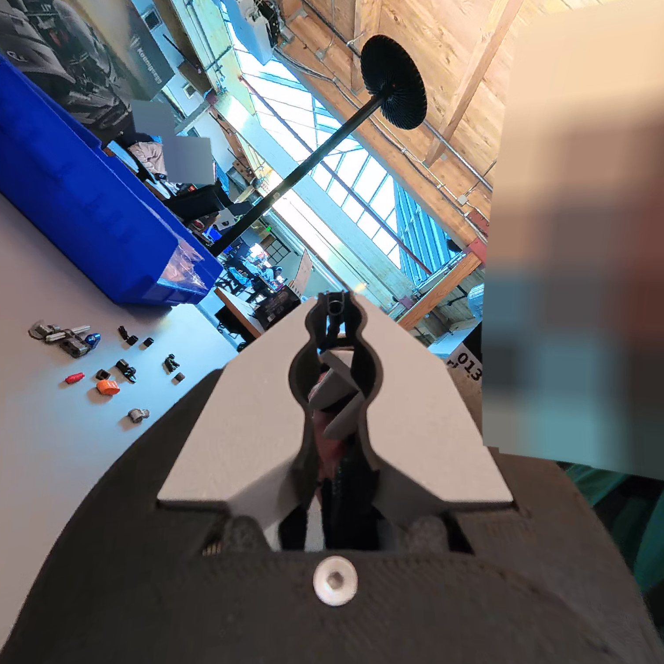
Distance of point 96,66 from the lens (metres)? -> Point 96,66 sits about 0.493 m away.
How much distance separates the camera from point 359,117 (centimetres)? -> Point 359,117 sits about 161.1 cm away.
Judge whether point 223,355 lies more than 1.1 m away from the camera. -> no
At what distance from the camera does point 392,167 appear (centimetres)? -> Maybe 434.2 cm.
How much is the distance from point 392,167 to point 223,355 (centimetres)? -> Around 436.6 cm, point to point.
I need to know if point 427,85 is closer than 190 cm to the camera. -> no
